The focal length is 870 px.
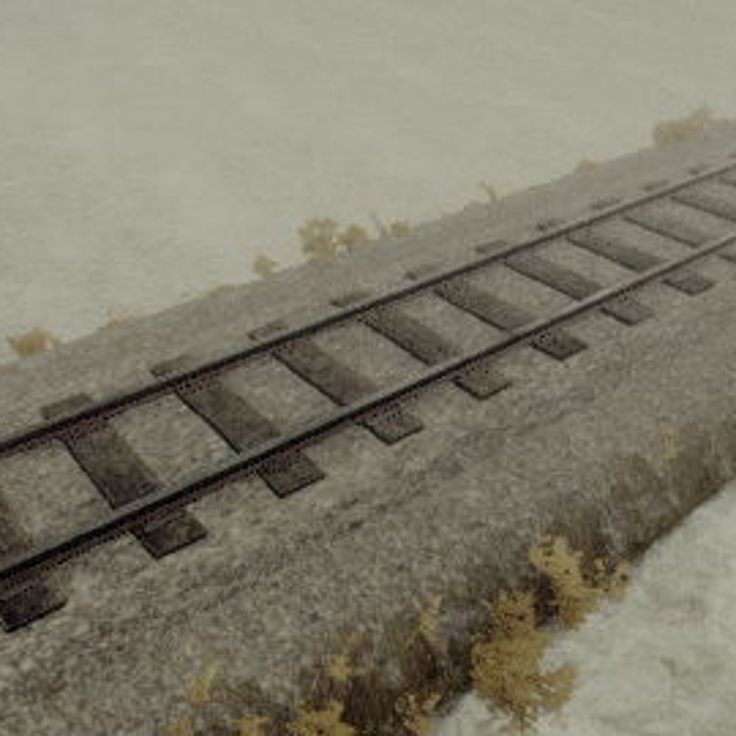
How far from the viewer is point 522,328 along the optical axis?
11.4 meters

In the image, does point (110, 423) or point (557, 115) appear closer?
point (110, 423)

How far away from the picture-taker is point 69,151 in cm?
1833

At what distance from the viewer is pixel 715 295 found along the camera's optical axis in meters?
13.1

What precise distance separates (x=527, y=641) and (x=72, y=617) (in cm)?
380

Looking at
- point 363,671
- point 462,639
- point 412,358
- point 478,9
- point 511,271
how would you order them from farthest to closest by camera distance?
point 478,9, point 511,271, point 412,358, point 462,639, point 363,671

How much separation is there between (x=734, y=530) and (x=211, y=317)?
6313 millimetres

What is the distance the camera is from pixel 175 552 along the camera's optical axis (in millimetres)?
8113

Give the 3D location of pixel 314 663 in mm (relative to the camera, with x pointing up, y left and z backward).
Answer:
(-2302, 519, -7707)

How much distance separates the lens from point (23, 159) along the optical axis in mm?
17659

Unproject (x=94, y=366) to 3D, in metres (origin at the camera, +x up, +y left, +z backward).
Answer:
(0.02, 3.36, -10.44)

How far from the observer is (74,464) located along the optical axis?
8817 millimetres

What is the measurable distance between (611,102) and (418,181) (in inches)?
333

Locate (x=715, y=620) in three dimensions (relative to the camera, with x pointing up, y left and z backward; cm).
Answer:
(-228, -319, -1004)

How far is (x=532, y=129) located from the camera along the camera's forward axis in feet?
73.4

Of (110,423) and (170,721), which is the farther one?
(110,423)

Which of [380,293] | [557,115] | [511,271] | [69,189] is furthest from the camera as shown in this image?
[557,115]

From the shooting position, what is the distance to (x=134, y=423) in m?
9.44

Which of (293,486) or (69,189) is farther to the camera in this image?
(69,189)

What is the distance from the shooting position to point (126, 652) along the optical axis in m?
7.39

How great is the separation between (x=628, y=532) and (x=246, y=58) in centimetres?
2052

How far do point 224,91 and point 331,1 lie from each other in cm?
1278

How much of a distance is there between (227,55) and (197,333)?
58.1 ft
